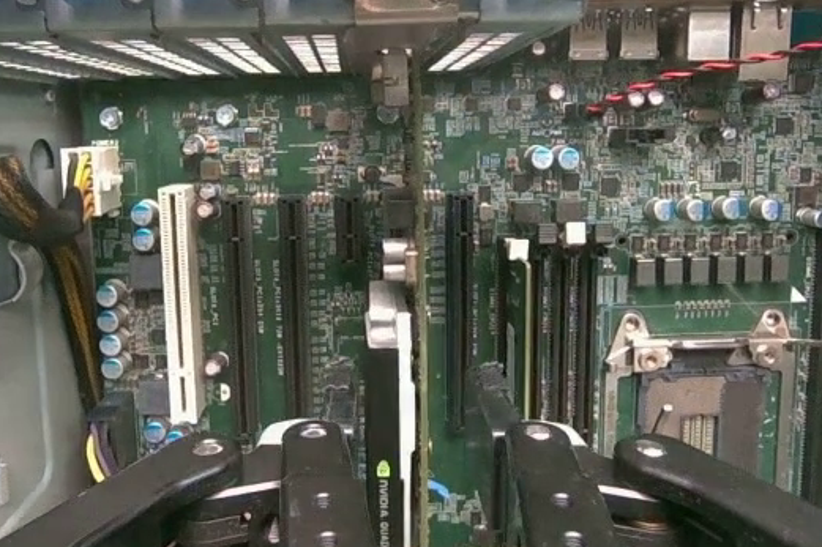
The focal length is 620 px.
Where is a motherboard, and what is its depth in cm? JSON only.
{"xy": [620, 221], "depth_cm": 23.5}
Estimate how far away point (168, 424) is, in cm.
23.2
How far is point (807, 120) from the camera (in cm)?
23.3
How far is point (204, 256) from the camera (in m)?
0.23
